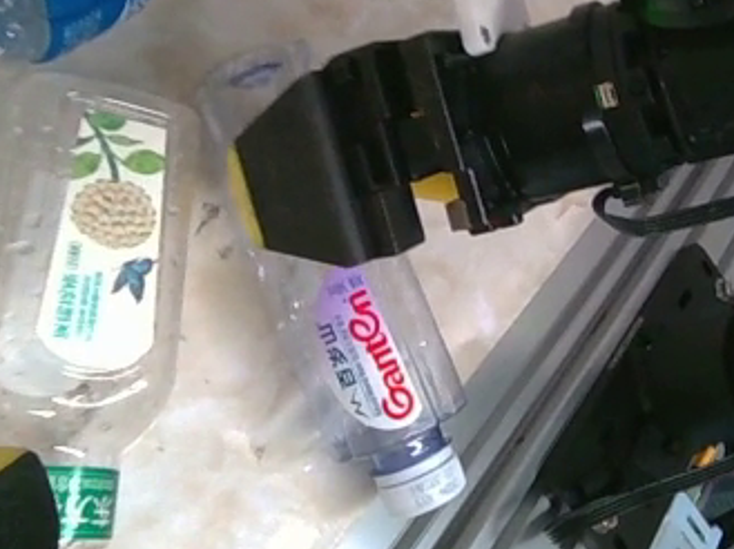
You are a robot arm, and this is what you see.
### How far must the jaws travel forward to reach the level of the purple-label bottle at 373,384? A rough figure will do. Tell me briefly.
Close to 0.18 m.

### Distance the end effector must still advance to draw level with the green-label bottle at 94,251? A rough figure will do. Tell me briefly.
About 0.15 m.

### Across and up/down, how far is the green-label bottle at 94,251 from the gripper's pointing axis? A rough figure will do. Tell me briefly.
Move 0.11 m to the left and 0.06 m down.

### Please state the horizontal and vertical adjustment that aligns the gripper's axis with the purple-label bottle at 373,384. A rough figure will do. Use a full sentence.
It's 0.04 m to the left and 0.13 m down in the gripper's frame.

